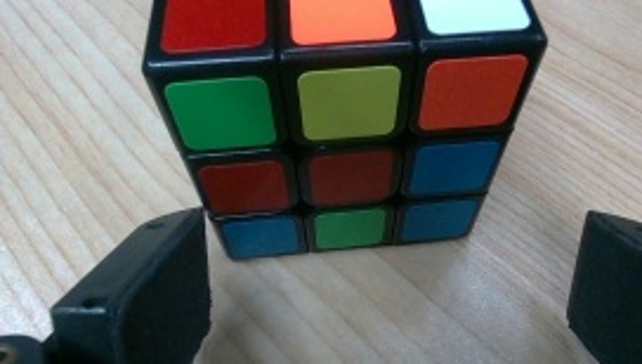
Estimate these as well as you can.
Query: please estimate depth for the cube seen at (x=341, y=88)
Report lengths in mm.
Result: 67 mm.
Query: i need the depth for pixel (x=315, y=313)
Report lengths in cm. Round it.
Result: About 11 cm.
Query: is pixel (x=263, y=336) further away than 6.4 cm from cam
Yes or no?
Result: Yes.
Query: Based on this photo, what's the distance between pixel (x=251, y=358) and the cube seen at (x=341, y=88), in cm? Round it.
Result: Just about 6 cm.
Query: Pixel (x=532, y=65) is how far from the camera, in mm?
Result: Its depth is about 66 mm.
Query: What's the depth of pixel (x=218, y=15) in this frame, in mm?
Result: Approximately 67 mm.
